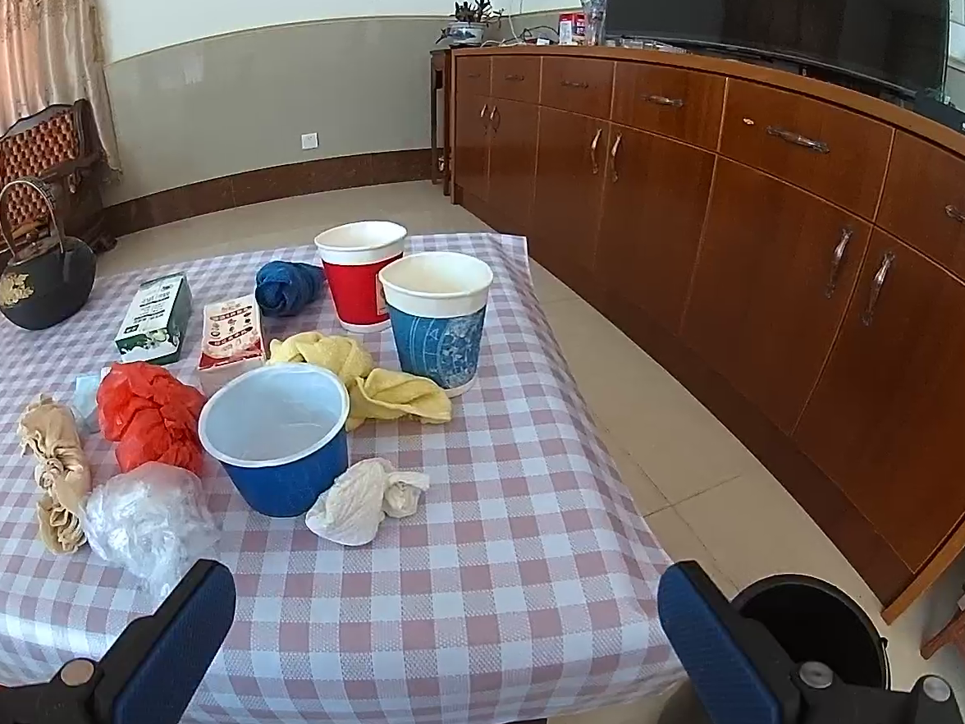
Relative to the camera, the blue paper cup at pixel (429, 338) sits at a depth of 312 mm.
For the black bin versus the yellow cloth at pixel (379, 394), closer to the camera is the yellow cloth.
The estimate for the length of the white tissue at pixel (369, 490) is 59 mm.
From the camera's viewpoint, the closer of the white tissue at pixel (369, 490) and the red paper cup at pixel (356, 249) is the white tissue.
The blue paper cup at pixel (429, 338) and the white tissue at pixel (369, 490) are 114 mm apart.
